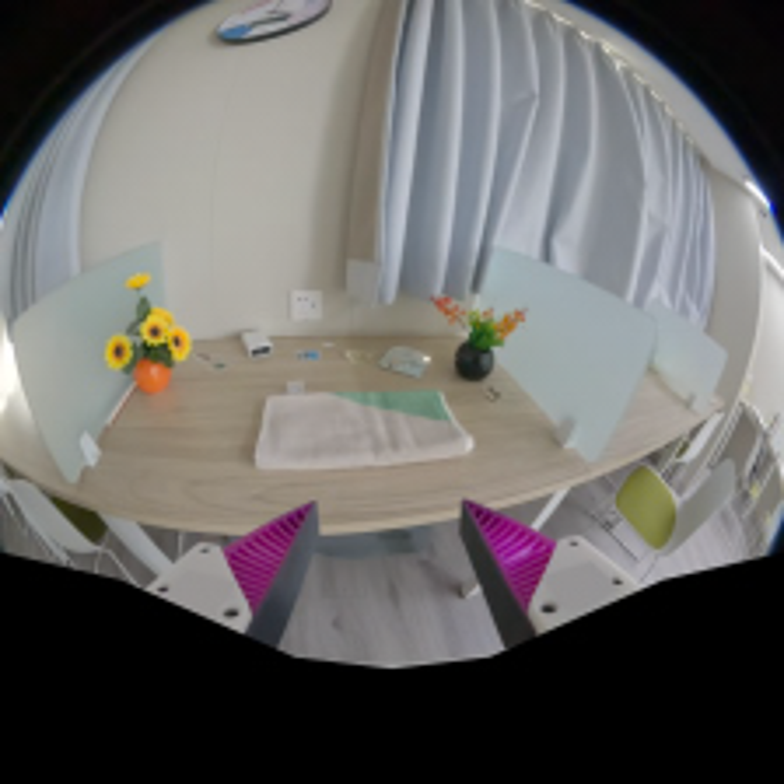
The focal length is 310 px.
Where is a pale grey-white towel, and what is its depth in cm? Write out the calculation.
Pixel: (362, 428)
Endpoints: (260, 430), (463, 430)
Span in pixels = 463 - 260 = 203 px
Physical span ~ 36.7 cm
Distance from the camera = focal length * physical span / span in pixels = 310 * 36.7 / 203 = 56.0 cm
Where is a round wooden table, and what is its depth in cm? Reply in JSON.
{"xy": [211, 449], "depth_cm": 45.5}
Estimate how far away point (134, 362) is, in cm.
46.2
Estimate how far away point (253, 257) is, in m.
0.70
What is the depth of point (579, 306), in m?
0.53
